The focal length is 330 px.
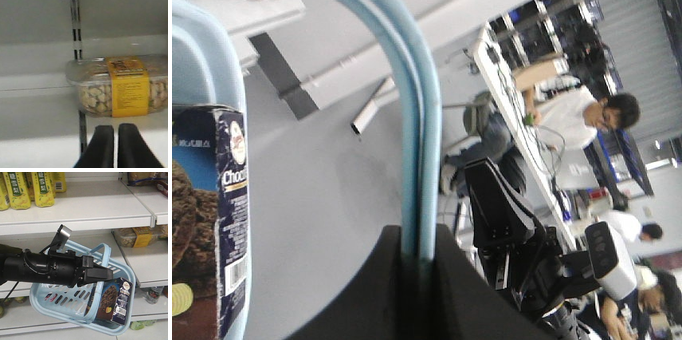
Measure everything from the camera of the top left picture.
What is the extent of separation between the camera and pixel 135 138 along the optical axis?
0.103m

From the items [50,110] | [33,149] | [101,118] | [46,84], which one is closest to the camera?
[33,149]

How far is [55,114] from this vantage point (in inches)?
27.85

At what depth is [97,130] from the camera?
11.2cm

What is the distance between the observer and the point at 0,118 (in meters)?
0.706

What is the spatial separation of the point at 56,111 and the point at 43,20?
207mm

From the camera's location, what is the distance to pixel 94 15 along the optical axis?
2.429 feet

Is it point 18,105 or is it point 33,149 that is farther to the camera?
point 18,105

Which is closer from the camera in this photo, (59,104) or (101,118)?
(101,118)

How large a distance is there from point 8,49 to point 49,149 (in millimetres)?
289

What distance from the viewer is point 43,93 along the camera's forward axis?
0.802 meters

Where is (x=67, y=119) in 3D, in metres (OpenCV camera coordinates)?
(-0.033, 0.072, 0.685)

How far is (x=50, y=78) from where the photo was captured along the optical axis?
2.593 feet

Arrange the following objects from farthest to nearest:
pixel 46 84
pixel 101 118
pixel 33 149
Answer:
pixel 46 84, pixel 101 118, pixel 33 149

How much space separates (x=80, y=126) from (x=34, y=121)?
101 millimetres

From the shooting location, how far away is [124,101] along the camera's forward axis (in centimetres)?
64.2

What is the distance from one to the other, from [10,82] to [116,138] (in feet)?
1.221

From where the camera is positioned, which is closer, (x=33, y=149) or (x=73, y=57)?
(x=33, y=149)

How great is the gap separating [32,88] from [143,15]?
0.313 metres

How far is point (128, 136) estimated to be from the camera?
0.342ft

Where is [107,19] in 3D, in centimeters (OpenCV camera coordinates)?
(5.3, -14.7, 74.3)

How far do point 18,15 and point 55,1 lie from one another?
0.087 metres

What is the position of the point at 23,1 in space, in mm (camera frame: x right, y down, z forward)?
(-133, -183, 731)
